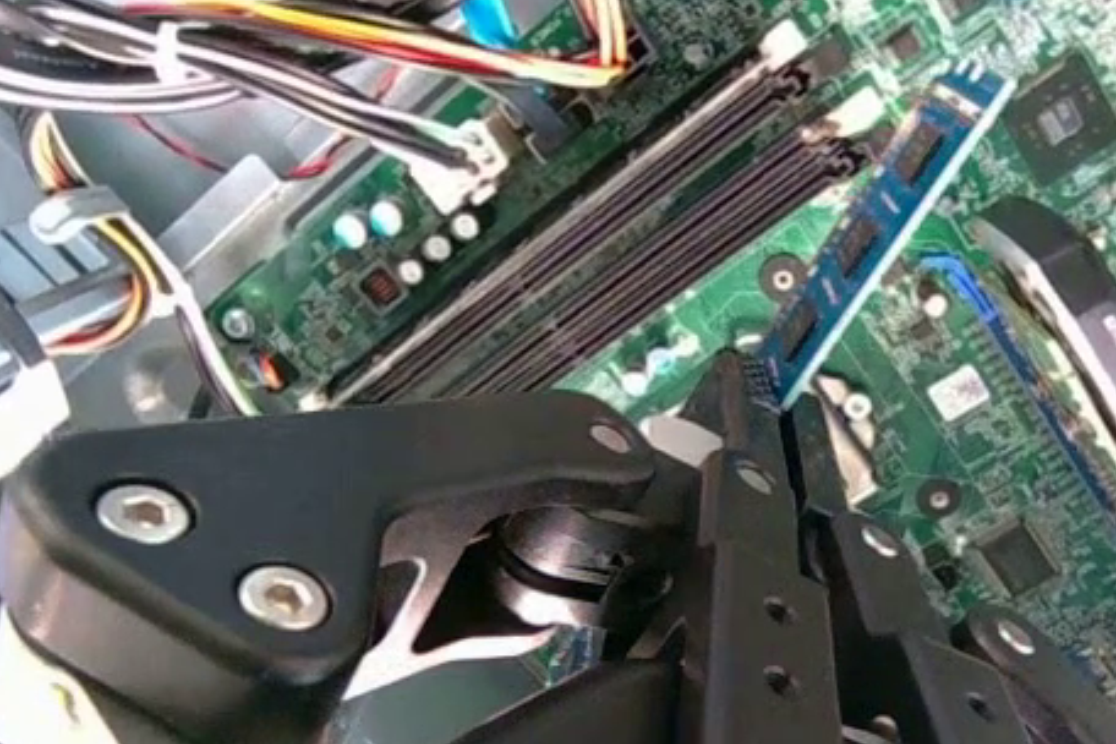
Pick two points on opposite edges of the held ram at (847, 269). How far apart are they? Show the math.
True span ≈ 5.9 cm
Edge pixels: (772, 381), (984, 69)
Apparent span = √((984 − 772)² + (381 − 69)²) = 377 px
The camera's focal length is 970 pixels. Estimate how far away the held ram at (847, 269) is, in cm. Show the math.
Depth = focal length × true span ÷ apparent span = 970 × 5.9 ÷ 377 = 15.2 cm
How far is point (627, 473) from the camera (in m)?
0.116
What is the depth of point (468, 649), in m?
0.110
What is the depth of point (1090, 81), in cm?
21.5
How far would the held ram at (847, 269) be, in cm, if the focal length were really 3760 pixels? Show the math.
Depth = focal length × true span ÷ apparent span = 3760 × 5.9 ÷ 377 = 58.8 cm
